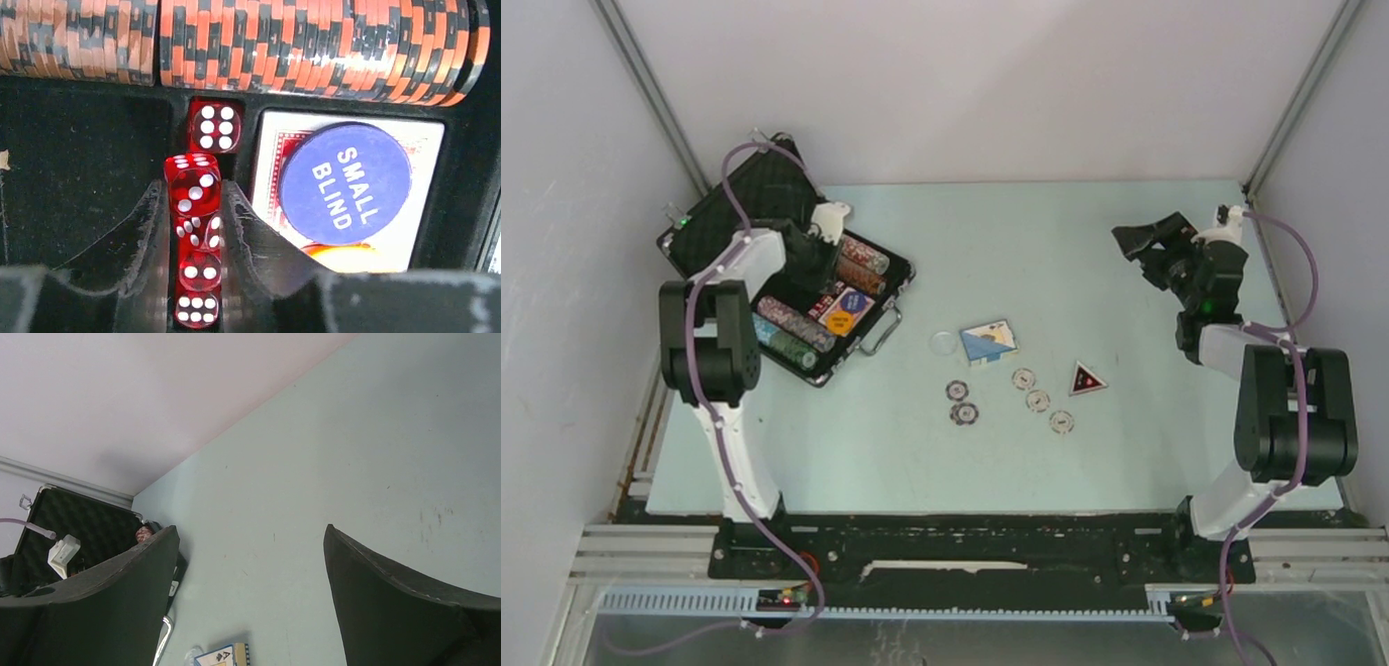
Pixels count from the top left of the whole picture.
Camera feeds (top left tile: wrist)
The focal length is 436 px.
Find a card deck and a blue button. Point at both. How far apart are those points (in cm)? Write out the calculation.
Card deck: at (272, 146), depth ~ 15.1 cm
Blue button: at (342, 183), depth ~ 15.4 cm
Difference in the image plane ~ 2.9 cm
Depth difference = 15.4 - 15.1 = 0.3 cm
Distance = sqrt(difference in the image plane**2 + depth difference**2) = sqrt(2.9**2 + 0.3**2) = 2.9 cm
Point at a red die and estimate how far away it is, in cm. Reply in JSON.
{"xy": [192, 173], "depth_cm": 15.1}
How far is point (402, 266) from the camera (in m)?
0.170
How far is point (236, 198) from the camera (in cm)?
12.2
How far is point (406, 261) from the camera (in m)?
0.169
